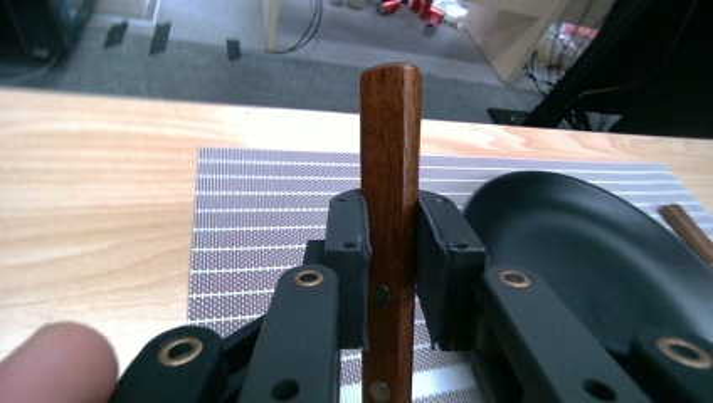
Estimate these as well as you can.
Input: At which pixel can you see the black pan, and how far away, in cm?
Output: (580, 252), 25 cm
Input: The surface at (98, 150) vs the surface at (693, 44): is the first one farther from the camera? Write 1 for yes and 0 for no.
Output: 0
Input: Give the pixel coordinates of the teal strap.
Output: The camera can't see the teal strap from here.
